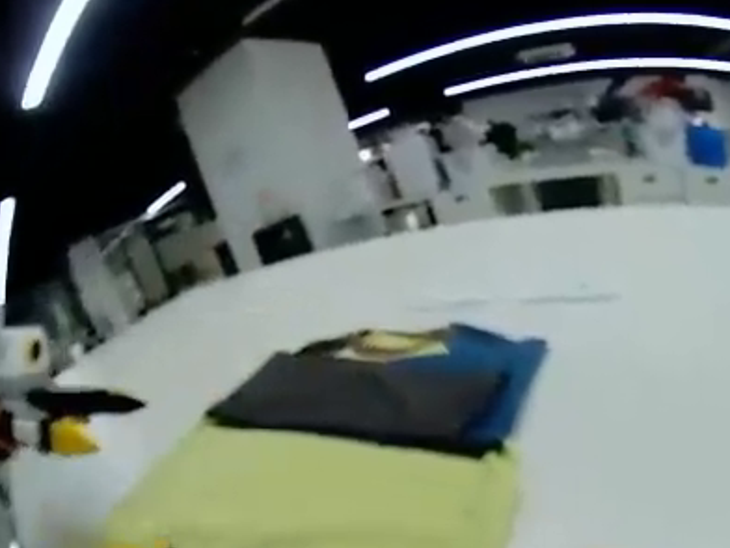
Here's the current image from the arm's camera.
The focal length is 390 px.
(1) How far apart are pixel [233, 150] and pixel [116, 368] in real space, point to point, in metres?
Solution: 2.567 metres
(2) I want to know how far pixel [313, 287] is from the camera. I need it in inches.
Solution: 35.1 inches
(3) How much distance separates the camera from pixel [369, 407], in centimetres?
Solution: 32.4 centimetres
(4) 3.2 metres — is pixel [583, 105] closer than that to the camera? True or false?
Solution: false
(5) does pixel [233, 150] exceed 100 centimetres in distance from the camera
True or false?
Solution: true
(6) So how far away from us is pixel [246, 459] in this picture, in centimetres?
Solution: 30.8 centimetres
